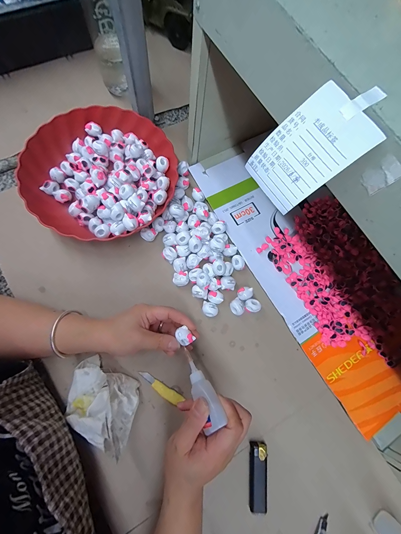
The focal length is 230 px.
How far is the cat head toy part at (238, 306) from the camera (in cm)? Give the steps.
Edges: (232, 300), (242, 314)
Actual span ≈ 2.8 cm
Apparent span = √((242 - 232)² + (314 - 300)²) = 17 px
Distance = focal length · actual span / apparent span = 230 · 2.8 / 17 = 37.9 cm
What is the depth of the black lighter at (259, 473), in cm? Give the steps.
Edges: (258, 440), (257, 514)
Actual span ≈ 10.4 cm
Apparent span = √((258 - 257)² + (514 - 440)²) = 74 px
Distance = focal length · actual span / apparent span = 230 · 10.4 / 74 = 32.3 cm
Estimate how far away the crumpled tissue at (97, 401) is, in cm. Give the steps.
Edges: (95, 355), (117, 460)
Actual span ≈ 14.8 cm
Apparent span = √((117 - 95)² + (460 - 355)²) = 107 px
Distance = focal length · actual span / apparent span = 230 · 14.8 / 107 = 31.8 cm
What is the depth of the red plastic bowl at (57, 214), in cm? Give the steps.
Edges: (16, 173), (178, 174)
Actual span ≈ 27.4 cm
Apparent span = √((178 - 16)² + (174 - 173)²) = 162 px
Distance = focal length · actual span / apparent span = 230 · 27.4 / 162 = 38.9 cm
